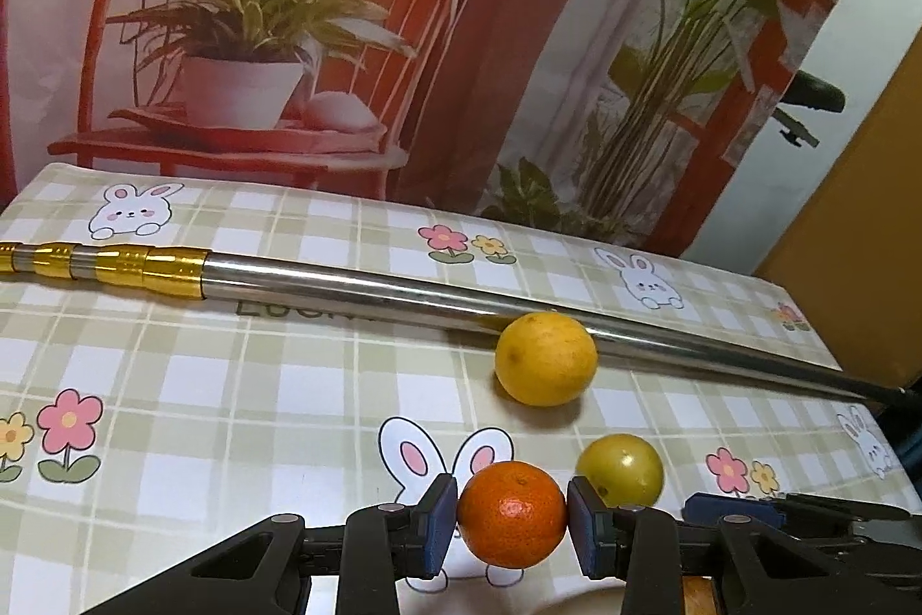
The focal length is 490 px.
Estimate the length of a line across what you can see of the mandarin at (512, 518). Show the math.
Real size ≈ 3.2 cm
Edge pixels: (512, 461), (512, 569)
Size in pixels = 569 - 461 = 108 px
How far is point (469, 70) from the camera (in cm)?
45.5
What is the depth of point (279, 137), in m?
0.445
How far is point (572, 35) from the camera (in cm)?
44.5
